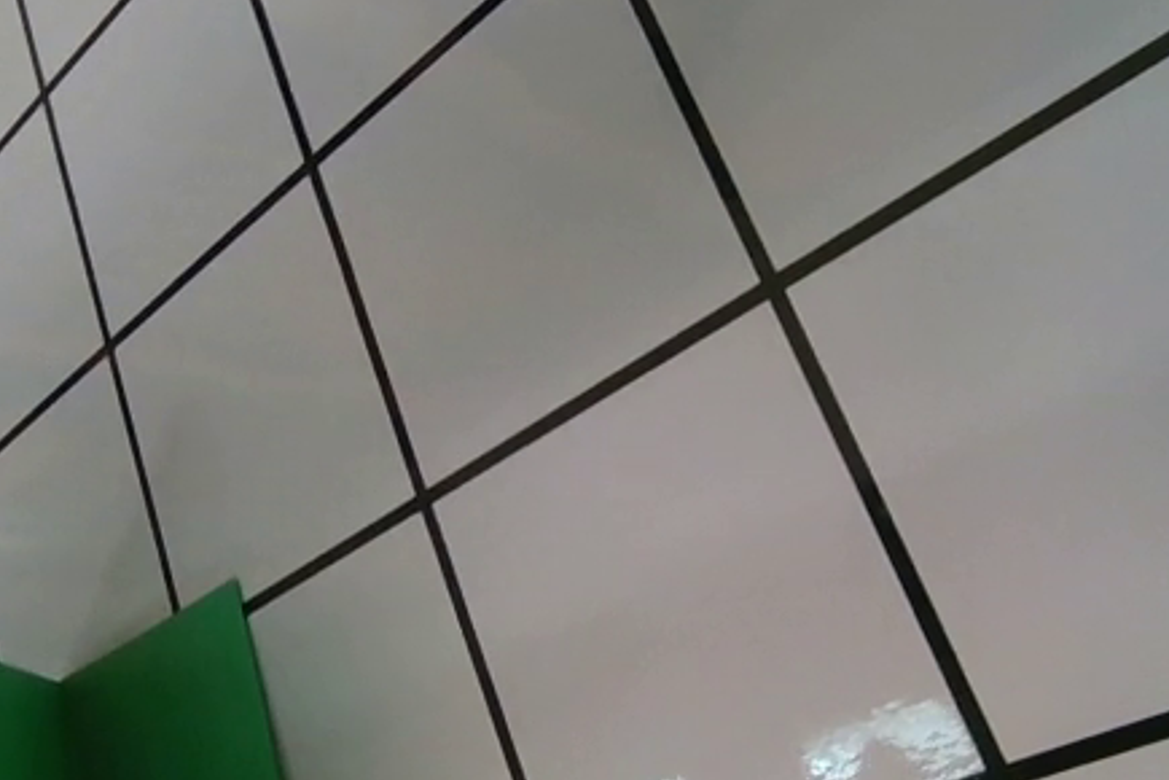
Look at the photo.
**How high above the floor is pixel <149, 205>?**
Its height is 0 cm.

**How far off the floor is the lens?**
It's 20 cm up.

